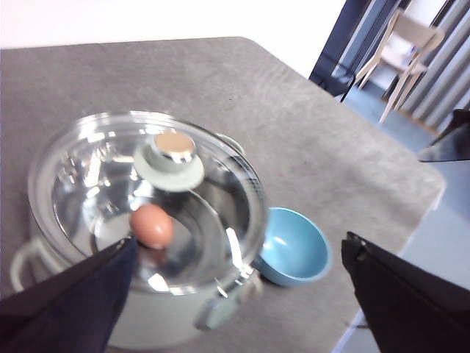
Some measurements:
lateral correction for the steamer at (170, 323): 65 mm to the left
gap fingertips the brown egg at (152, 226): 268 mm
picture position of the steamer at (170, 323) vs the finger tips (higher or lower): lower
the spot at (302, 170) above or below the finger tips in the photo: above
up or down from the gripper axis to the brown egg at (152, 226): down
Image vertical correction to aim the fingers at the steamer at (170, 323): down
